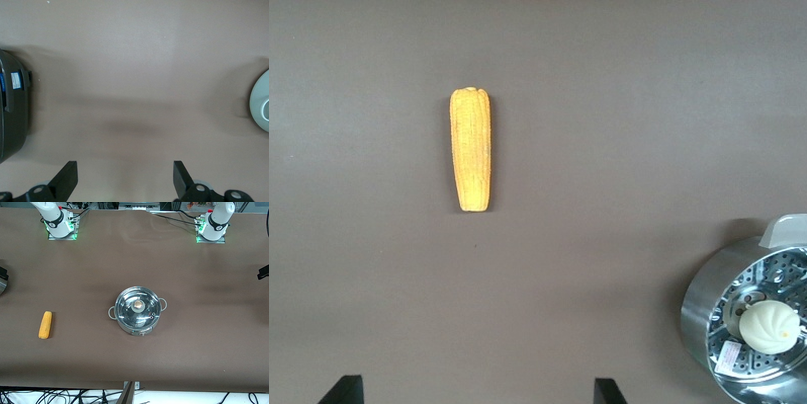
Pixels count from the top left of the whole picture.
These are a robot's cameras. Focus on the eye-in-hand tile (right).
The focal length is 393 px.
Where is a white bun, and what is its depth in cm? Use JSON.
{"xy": [769, 327], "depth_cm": 54.6}
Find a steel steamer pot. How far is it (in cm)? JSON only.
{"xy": [706, 334], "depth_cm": 51.3}
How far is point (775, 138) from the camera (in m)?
0.541
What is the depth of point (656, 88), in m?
0.522
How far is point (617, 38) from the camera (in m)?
0.507
